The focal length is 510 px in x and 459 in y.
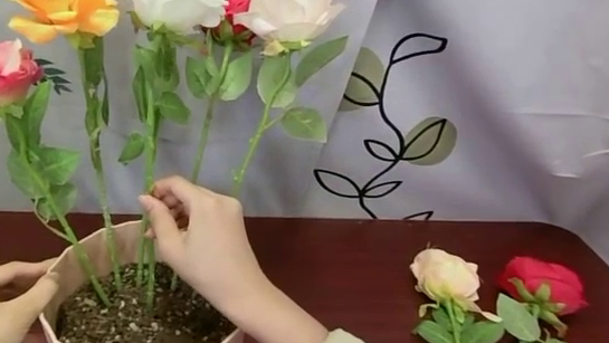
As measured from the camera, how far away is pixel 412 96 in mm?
663

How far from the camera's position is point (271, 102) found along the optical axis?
1.439ft

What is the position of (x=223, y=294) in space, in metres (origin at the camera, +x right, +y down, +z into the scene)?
(-0.057, 0.094, 0.362)

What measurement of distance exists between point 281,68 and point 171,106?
0.104 m

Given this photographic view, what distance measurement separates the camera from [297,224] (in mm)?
751

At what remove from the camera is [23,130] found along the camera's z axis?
1.210 feet

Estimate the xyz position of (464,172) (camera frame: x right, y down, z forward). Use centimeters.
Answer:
(20.4, -0.1, 72.8)

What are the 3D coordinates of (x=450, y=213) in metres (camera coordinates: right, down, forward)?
(0.199, 0.062, 0.784)

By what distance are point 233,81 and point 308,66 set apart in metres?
0.076

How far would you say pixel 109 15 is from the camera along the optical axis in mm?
390

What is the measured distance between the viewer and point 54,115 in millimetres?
581

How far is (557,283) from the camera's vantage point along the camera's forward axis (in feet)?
2.105

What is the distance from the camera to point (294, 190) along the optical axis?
720 millimetres

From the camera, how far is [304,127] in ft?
1.524

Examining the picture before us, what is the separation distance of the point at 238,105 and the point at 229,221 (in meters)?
0.279
